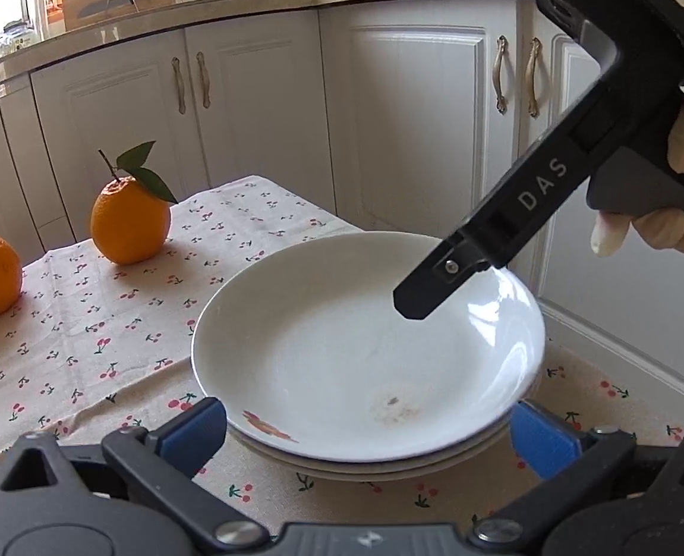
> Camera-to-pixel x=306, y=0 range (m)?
0.987
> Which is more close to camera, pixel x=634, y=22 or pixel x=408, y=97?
pixel x=634, y=22
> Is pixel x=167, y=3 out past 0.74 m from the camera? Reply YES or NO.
YES
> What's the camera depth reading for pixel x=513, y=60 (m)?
0.662
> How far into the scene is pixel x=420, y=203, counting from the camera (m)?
1.049
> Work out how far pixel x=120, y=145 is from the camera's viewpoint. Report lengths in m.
0.935
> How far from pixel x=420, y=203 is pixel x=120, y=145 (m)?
0.741
